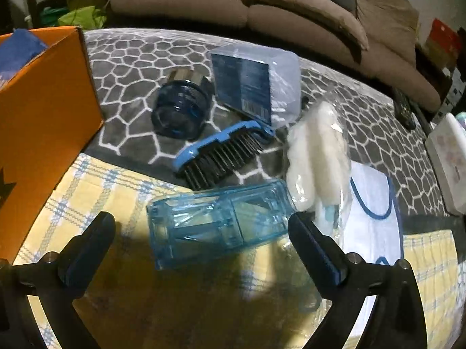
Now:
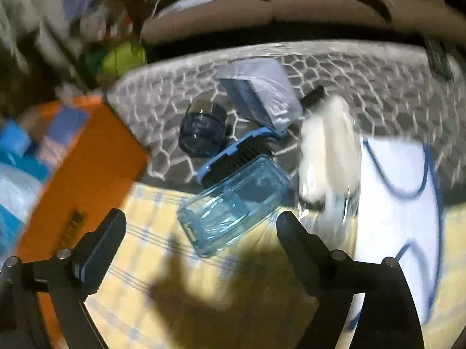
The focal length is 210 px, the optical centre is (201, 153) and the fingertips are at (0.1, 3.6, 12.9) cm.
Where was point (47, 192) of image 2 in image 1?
out of view
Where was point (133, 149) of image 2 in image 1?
[90, 105]
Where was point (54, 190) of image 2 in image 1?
out of view
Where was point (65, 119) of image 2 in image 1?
[16, 46]
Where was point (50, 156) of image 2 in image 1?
out of view
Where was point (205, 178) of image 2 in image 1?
[186, 164]
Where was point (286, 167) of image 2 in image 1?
[267, 168]
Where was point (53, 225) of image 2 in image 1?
out of view
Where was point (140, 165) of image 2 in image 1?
[93, 130]
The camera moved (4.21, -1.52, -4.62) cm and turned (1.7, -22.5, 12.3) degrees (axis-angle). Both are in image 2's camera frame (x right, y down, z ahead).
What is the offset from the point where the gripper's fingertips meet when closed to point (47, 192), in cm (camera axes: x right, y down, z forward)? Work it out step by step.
Match in image 1: out of view, so can't triangulate
Depth by eye ≈ 13.6 cm
Right of the camera ≈ -12.6 cm
Down from the camera ≈ 3.2 cm
Offset = (right, down, depth) - fingertips = (-12.6, 3.2, 13.6) - (0.1, 3.6, 12.9) = (-12.7, -0.4, 0.7) cm
Between the fingers? no
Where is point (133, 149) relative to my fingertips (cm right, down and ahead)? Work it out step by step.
Match in image 1: (90, 105)
Lens distortion: too large to triangulate
Depth by eye ≈ 22.5 cm
Right of the camera ≈ -7.6 cm
Down from the camera ≈ -0.5 cm
Offset = (right, down, depth) - fingertips = (-7.6, -0.5, 22.5) - (0.1, 3.6, 12.9) = (-7.7, -4.1, 9.6) cm
Between the fingers? no
